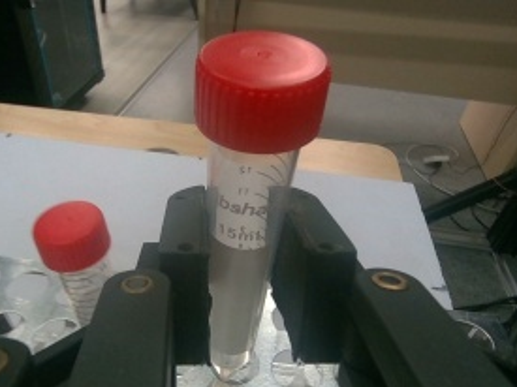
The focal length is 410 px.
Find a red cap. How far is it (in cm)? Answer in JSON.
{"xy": [70, 230], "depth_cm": 11.6}
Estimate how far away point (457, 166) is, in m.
1.661
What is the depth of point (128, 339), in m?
0.060
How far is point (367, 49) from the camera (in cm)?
130.5
